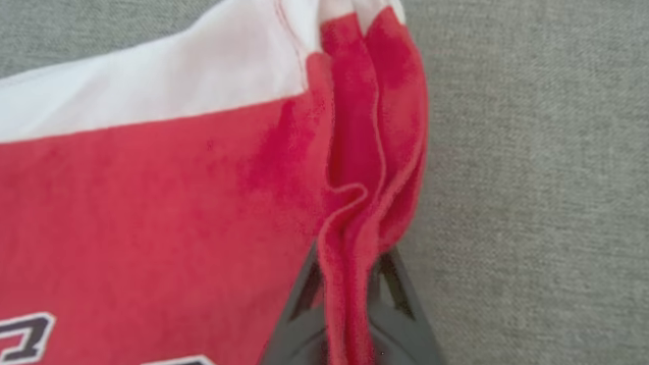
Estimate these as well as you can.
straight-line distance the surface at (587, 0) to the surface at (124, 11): 0.129 m
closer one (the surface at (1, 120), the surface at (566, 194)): the surface at (566, 194)
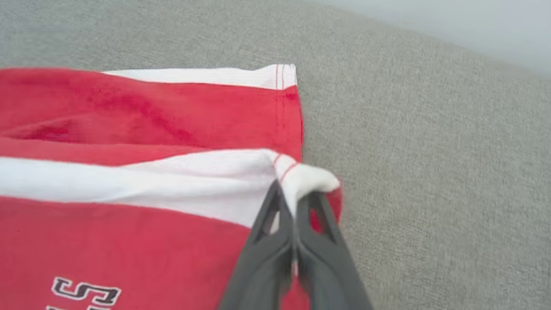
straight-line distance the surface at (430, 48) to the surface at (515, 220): 0.178 m
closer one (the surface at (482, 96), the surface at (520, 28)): the surface at (482, 96)
